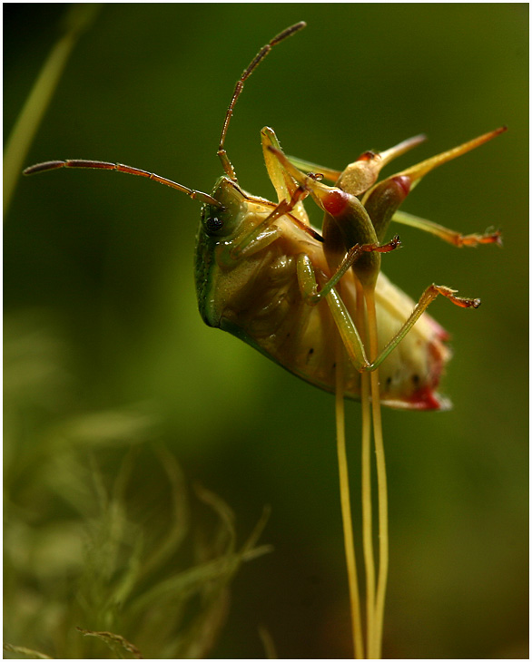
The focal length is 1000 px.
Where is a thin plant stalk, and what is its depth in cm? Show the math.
Pixel: (365, 478)
Opposite edges: (357, 279), (370, 655)
Apparent span = √((370 − 357)² + (655 − 279)²) = 376 px
Actual span ≈ 1.3 cm
Depth = focal length × actual span ÷ apparent span = 1000 × 1.3 ÷ 376 = 3.5 cm
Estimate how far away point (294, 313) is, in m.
0.037
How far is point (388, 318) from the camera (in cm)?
3.7
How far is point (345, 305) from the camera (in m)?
0.036
